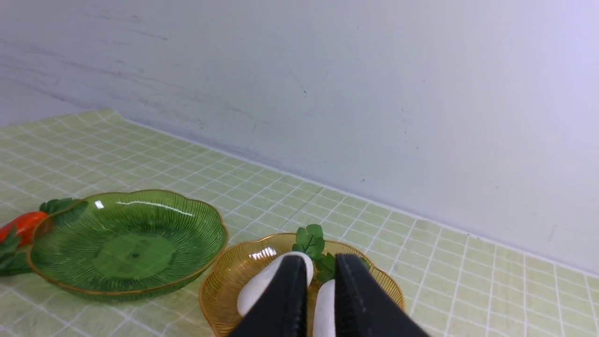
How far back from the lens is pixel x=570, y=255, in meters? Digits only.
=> 0.748
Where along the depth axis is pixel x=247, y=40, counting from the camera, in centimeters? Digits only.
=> 87.7
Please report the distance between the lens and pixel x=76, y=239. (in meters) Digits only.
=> 0.613
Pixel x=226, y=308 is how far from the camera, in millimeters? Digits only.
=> 524
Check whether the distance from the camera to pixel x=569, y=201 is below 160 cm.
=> Yes
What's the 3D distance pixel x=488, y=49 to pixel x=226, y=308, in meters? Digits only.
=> 0.556
